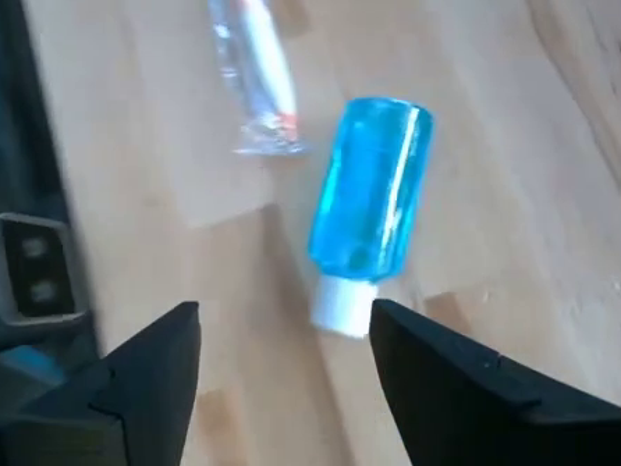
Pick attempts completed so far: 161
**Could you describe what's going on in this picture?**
A dark two-fingered gripper is held over a pale wooden surface, with a white-capped container of clear blue liquid lying near its fingers. A slim item in clear plastic wrapping lies further off, and some dark equipment runs along the left edge. The view is a little blurry.

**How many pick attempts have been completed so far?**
161 pick attempts

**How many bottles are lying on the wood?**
There is one bottle.

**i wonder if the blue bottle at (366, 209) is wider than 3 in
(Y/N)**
N

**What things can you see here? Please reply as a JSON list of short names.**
["blue bottle with white cap", "slim item in clear plastic wrapping", "black gripper fingers", "dark equipment at the left edge", "wooden surface"]

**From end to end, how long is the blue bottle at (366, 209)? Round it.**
4 in

